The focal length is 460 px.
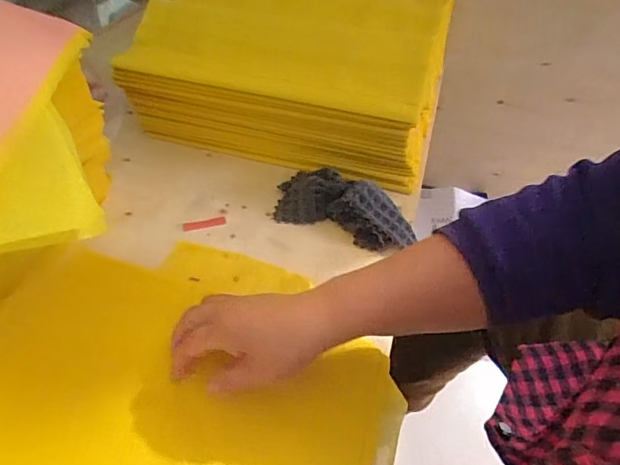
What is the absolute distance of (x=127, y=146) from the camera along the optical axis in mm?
598

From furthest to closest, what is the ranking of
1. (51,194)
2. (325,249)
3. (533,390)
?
(325,249), (533,390), (51,194)

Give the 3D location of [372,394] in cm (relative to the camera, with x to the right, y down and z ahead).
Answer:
(5.2, 13.6, 39.6)

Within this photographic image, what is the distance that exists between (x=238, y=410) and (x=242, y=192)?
0.266m

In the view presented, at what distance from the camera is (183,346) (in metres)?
0.370

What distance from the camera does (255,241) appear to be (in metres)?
0.503

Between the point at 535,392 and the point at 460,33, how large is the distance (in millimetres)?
611

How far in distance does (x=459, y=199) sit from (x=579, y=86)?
0.971 feet

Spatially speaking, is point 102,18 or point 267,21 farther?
point 102,18

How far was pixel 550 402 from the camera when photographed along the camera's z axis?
0.434 metres

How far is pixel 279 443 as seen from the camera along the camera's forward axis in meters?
0.356

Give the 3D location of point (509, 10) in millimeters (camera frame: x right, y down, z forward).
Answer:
(337, -378, 771)

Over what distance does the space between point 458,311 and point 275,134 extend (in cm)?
31.7

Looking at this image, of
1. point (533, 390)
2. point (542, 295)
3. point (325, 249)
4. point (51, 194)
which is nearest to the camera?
point (51, 194)

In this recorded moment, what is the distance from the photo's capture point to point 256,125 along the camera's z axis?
548 millimetres

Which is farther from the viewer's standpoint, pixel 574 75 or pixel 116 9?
pixel 116 9

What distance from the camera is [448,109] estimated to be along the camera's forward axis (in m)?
0.909

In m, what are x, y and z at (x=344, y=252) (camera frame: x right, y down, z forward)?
(0.037, 0.022, 0.506)

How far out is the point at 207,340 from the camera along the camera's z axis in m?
0.351

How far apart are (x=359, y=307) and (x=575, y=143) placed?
78.1cm

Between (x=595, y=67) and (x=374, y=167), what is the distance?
21.02 inches

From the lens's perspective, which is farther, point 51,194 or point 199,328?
point 199,328

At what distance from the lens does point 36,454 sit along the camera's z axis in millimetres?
336
